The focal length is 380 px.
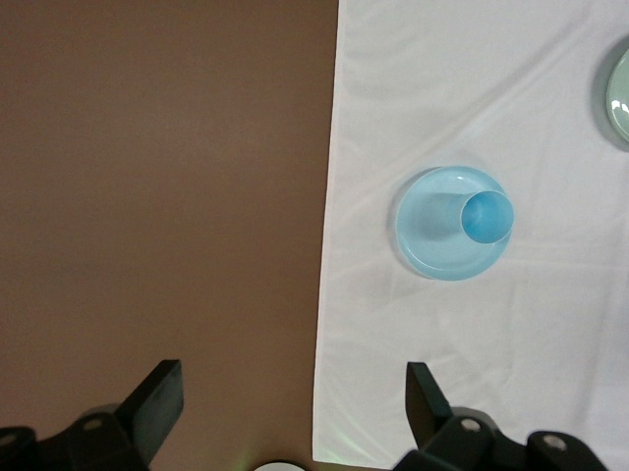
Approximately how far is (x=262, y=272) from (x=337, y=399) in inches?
10.52

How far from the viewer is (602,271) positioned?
62.7 cm

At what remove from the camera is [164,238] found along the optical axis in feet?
2.07

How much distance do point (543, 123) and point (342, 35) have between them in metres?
0.34

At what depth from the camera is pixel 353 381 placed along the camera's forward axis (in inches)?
26.38

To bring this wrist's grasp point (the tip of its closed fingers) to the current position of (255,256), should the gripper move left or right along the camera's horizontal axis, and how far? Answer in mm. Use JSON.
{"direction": "left", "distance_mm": 93}

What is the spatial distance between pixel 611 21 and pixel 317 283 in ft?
1.94

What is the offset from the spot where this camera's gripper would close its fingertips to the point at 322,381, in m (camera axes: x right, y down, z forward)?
(0.020, 0.188, 0.508)

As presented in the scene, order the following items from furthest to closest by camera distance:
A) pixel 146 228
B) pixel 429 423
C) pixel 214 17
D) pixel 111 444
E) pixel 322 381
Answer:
pixel 322 381 → pixel 146 228 → pixel 214 17 → pixel 429 423 → pixel 111 444

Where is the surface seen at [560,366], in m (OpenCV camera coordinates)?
(0.424, 0.221, 0.658)

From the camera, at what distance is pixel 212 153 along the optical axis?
60.5cm

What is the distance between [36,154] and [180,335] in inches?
14.81

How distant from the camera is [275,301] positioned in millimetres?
647

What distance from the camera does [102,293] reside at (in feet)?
2.14

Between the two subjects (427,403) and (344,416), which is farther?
(344,416)

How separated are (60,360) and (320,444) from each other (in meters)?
0.49

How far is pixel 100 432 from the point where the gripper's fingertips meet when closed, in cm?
8.0

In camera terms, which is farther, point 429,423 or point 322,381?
point 322,381

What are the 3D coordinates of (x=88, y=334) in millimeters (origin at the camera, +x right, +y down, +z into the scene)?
(-403, 167, 665)

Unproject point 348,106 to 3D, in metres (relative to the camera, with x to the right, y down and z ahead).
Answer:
(0.048, -0.207, 0.589)

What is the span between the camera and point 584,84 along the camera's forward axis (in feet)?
1.89

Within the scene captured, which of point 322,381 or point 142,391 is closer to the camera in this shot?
point 142,391

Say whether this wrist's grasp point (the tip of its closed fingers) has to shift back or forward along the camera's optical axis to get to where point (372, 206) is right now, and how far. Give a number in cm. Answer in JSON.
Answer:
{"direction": "forward", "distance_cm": 45.0}

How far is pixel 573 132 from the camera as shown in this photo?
590 millimetres

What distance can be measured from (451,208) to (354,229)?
0.521ft

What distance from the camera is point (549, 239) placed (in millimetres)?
620

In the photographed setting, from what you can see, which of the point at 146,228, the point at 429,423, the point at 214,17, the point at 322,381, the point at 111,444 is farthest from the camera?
the point at 322,381
